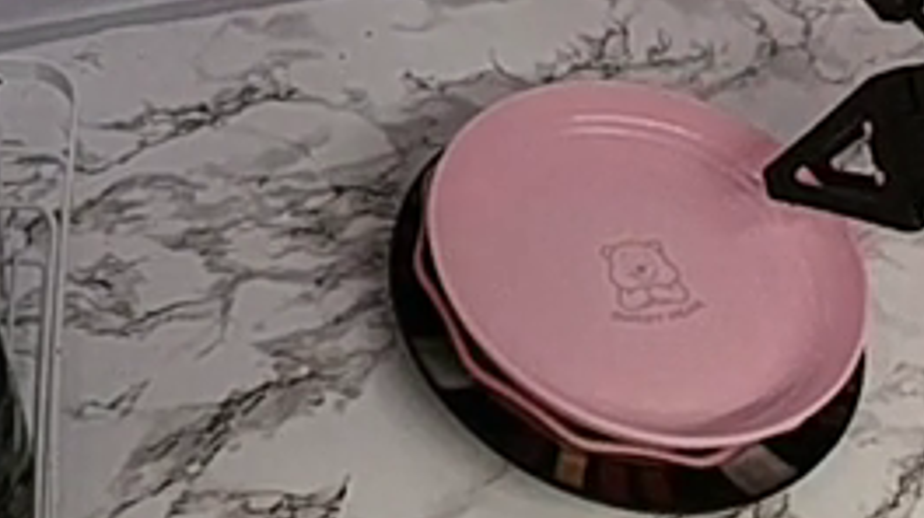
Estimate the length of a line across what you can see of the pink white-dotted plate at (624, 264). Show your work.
Actual size ≈ 19.6 cm
Edges: (433, 195), (861, 338)
Apparent size = √((861 − 433)² + (338 − 195)²) = 451 px
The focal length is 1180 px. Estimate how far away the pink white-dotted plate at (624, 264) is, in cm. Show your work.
Depth = focal length × actual size / apparent size = 1180 × 19.6 / 451 = 51.3 cm
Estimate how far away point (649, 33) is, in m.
0.701
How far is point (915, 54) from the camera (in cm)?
75.6
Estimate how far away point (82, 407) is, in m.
0.441
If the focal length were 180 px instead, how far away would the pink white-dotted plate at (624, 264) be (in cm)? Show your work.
Depth = focal length × actual size / apparent size = 180 × 19.6 / 451 = 7.8 cm
